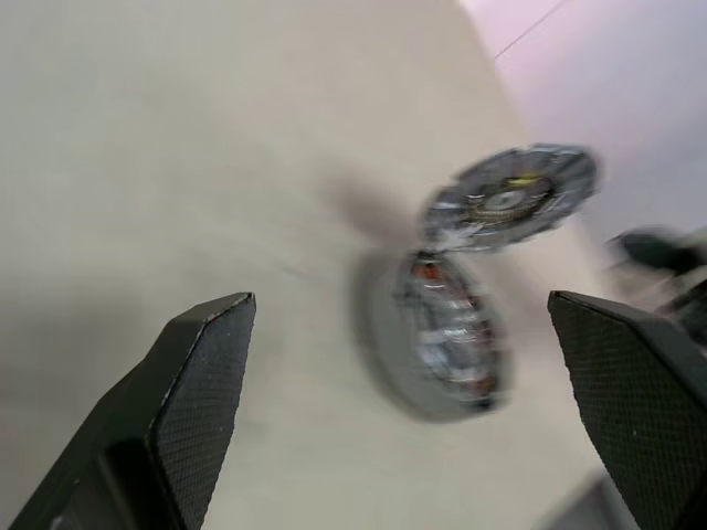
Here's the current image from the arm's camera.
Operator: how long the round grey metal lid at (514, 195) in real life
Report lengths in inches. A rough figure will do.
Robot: 3 in
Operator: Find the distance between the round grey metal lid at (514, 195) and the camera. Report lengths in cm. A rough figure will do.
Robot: 22 cm
